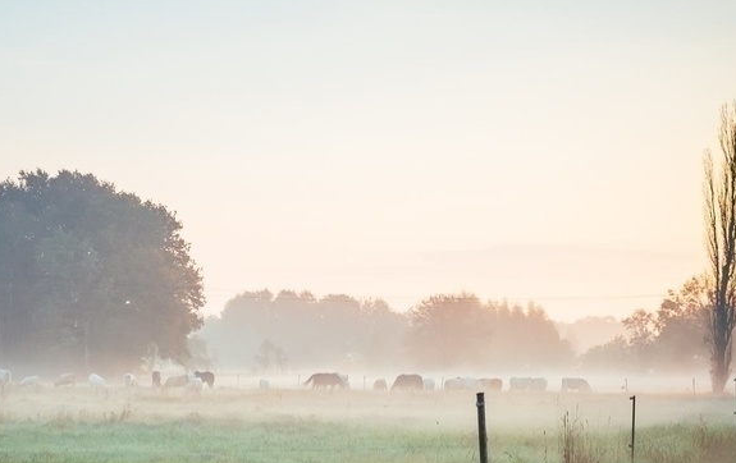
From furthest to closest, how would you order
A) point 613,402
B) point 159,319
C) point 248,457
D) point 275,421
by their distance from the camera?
point 159,319 → point 613,402 → point 275,421 → point 248,457

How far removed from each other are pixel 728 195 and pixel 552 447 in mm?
41034

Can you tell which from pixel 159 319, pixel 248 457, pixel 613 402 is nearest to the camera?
pixel 248 457

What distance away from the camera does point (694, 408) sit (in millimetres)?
40803

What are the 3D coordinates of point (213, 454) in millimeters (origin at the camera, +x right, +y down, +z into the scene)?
(-4134, 5940, 20851)

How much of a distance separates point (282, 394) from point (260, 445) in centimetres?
2443

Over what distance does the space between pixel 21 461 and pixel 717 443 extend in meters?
18.1

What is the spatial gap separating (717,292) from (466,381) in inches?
779

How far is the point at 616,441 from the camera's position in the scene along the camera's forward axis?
2130 cm

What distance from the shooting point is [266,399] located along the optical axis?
1734 inches

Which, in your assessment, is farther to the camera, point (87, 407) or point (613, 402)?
point (613, 402)

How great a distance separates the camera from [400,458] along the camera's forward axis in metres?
20.1

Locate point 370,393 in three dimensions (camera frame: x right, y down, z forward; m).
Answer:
(0.10, 10.68, 52.31)

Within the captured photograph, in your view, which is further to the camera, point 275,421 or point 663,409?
point 663,409

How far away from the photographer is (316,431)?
27.8 m

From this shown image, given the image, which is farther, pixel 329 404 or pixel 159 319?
pixel 159 319

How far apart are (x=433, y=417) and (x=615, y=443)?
15.2 meters

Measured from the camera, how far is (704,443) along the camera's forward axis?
21583 millimetres

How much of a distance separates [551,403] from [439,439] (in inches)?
910

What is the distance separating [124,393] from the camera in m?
45.4

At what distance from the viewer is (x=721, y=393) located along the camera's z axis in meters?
54.5

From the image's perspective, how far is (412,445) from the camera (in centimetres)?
2362

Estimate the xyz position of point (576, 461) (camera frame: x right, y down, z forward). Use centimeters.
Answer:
(411, 456, 1599)
